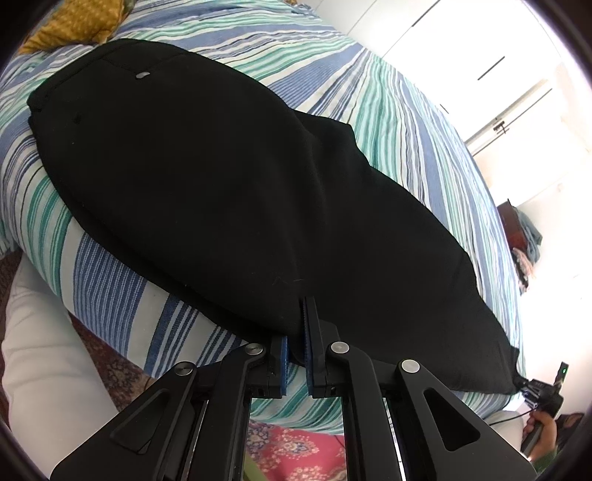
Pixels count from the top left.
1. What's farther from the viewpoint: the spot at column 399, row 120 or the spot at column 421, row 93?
spot at column 421, row 93
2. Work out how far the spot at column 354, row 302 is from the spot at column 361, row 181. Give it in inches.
4.8
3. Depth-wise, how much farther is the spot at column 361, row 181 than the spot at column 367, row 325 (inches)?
2.5
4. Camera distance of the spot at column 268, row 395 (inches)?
2.5
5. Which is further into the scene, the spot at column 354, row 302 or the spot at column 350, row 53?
spot at column 350, row 53
